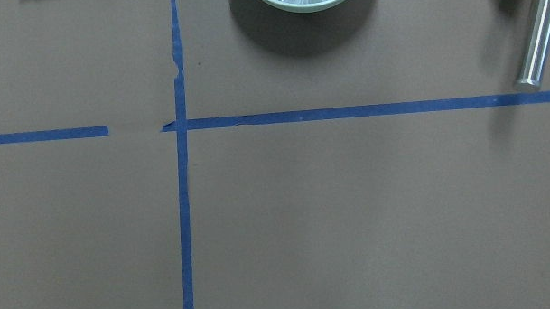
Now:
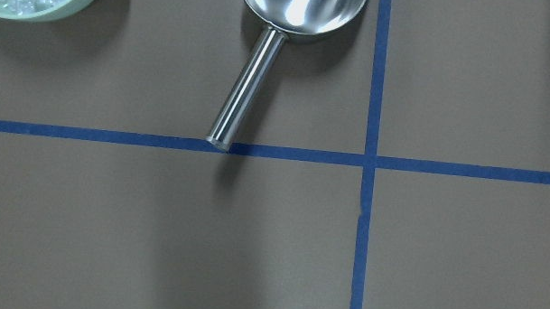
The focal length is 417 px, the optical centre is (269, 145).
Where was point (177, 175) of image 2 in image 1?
[451, 135]
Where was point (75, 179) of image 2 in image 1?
[353, 154]
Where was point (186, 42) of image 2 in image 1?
[437, 12]
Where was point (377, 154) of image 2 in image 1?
out of view
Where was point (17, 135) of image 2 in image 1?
[290, 124]
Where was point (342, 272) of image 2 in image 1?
out of view
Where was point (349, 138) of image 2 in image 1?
out of view
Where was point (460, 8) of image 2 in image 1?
out of view
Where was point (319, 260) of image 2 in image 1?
out of view
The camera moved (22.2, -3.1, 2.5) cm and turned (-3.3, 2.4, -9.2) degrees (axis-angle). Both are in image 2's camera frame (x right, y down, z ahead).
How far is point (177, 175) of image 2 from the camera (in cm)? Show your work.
In image 1: (451, 135)
Lens distortion: small
Without the rotation = (451, 135) rotated by (3.3, -2.4, 9.2) degrees = (432, 139)
Disparity in x = 432 - 177 = 255 px
Pixels from centre = 432 - 269 = 163 px
Depth = (focal length · move right - pixels from centre · move ahead) / disparity = (417 · 22.2 - 163 · 2.5) / 255 = (9257.4 - 407.5) / 255 = 8849.9 / 255 = 34.7 cm
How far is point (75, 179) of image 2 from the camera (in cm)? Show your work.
In image 1: (353, 154)
Lens distortion: small
Without the rotation = (353, 154) rotated by (3.3, -2.4, 9.2) degrees = (334, 142)
Disparity in x = 334 - 75 = 259 px
Pixels from centre = 334 - 269 = 65 px
Depth = (focal length · move right - pixels from centre · move ahead) / disparity = (417 · 22.2 - 65 · 2.5) / 259 = (9257.4 - 162.5) / 259 = 9094.9 / 259 = 35.1 cm
